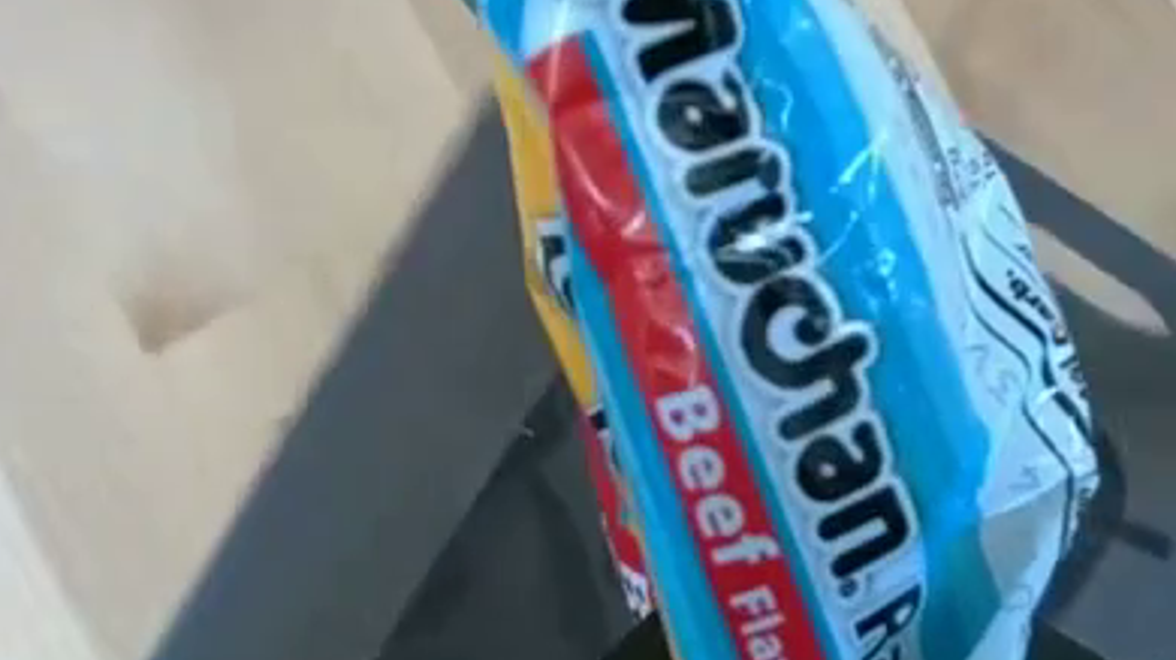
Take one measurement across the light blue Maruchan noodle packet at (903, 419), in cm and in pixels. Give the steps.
Actual size ≈ 3.5 cm
Edges: (632, 493), (1078, 373)
Apparent size = sqrt((1078 - 632)^2 + (493 - 373)^2) = 462 px
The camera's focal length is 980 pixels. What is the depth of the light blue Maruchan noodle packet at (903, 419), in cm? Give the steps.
Depth = focal length * actual size / apparent size = 980 * 3.5 / 462 = 7.4 cm
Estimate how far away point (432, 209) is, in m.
0.218
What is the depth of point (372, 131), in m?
0.220
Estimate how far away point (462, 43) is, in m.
0.216
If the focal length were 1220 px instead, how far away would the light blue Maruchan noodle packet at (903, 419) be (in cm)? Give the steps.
Depth = focal length * actual size / apparent size = 1220 * 3.5 / 462 = 9.2 cm
